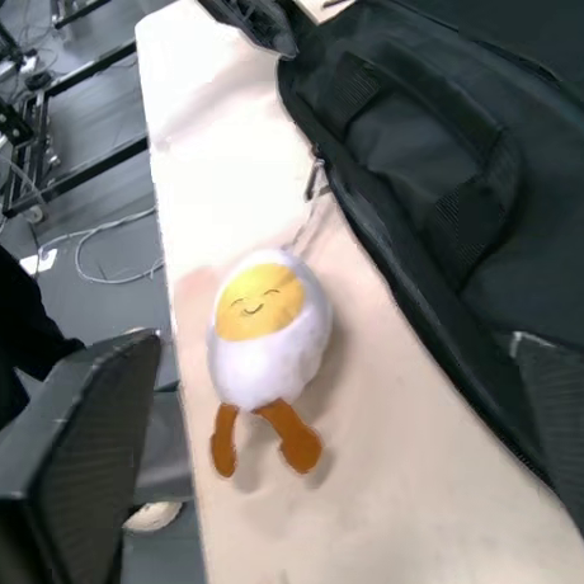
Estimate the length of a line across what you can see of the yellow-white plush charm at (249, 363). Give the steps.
Actual size ≈ 5.2 cm
Edges: (208, 363), (320, 363)
Size in the image = 320 - 208 = 112 px
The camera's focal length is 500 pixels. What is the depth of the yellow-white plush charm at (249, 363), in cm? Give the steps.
Distance = focal length × actual size / size in the image = 500 × 5.2 / 112 = 23.2 cm
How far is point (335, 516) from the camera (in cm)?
21.0
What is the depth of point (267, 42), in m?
0.349
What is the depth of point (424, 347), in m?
0.234
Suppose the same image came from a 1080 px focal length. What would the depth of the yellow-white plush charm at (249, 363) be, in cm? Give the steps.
Distance = focal length × actual size / size in the image = 1080 × 5.2 / 112 = 50.1 cm
